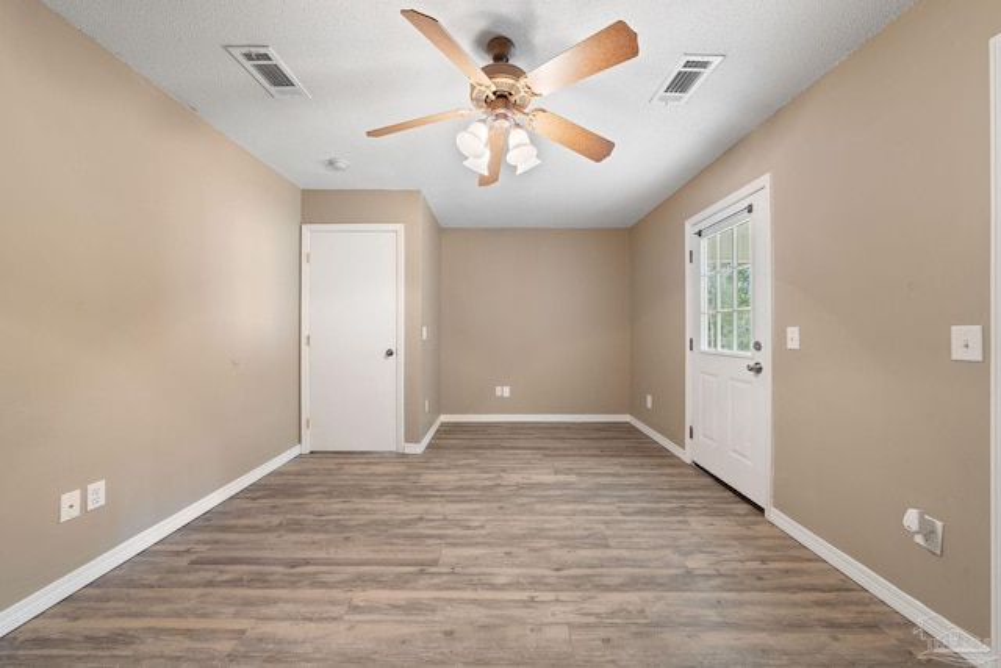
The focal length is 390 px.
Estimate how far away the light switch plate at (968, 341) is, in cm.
135.9
